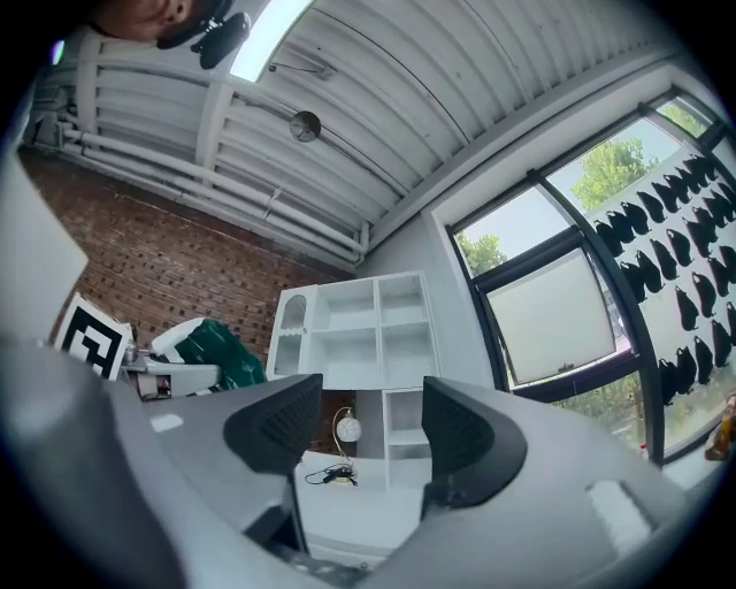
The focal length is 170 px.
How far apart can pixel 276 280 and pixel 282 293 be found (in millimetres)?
364

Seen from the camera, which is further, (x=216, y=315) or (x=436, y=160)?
(x=436, y=160)

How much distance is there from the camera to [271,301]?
135.2cm

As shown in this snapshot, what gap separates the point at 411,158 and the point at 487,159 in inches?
25.32

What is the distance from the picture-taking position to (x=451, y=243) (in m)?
1.437

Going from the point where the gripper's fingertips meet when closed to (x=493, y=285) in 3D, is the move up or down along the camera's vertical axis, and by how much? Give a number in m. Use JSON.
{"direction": "up", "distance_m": 0.089}

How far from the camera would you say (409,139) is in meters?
1.149

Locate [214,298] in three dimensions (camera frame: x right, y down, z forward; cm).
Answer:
(-116.5, 5.8, 104.8)

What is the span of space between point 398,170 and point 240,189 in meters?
1.347

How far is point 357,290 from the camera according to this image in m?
1.183

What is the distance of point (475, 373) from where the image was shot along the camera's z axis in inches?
30.61

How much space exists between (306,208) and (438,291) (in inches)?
61.76

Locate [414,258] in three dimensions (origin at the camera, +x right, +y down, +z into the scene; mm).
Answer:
(379, -276, 1426)

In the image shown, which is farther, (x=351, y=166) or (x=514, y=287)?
(x=351, y=166)

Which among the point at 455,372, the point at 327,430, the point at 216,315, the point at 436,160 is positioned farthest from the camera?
the point at 436,160

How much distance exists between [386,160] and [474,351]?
1604mm

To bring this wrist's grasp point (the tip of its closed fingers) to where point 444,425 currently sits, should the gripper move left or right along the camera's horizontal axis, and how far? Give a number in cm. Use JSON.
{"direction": "right", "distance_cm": 4.1}

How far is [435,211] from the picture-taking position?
141.4cm

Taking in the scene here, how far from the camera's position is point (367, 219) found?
1.863 m

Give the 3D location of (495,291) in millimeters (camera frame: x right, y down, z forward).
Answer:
(954, 6, 1155)

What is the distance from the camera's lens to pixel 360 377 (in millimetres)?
1026

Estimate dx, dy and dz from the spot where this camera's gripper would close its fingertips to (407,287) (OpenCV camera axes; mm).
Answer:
(260, -79, 1034)

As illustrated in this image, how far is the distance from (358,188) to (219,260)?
4.602ft

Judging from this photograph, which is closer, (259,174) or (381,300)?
(381,300)

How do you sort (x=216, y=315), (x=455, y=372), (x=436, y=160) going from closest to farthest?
1. (x=455, y=372)
2. (x=216, y=315)
3. (x=436, y=160)

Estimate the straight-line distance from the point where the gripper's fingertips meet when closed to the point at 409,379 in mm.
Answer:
997

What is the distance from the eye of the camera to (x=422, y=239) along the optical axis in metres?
1.414
